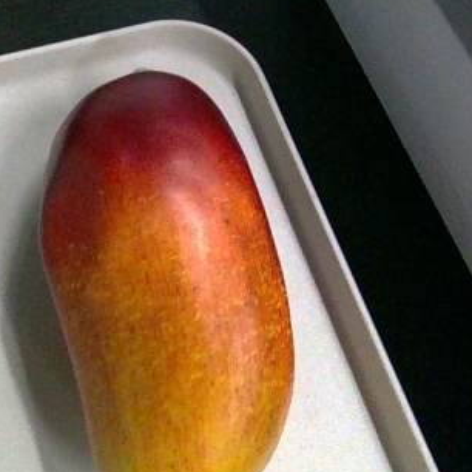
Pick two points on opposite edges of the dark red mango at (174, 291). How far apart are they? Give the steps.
True size ≈ 5.5 cm
Endpoints: (60, 322), (279, 264)
Apparent size = √((279 − 60)² + (322 − 264)²) = 227 px
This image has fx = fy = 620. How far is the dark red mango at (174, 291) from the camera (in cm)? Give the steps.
Depth = focal length × true size ÷ apparent size = 620 × 5.5 ÷ 227 = 15.0 cm
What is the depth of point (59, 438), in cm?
17.4
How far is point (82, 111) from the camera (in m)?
0.169
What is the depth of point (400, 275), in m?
0.200
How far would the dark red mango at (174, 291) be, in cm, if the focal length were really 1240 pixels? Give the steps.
Depth = focal length × true size ÷ apparent size = 1240 × 5.5 ÷ 227 = 30.0 cm
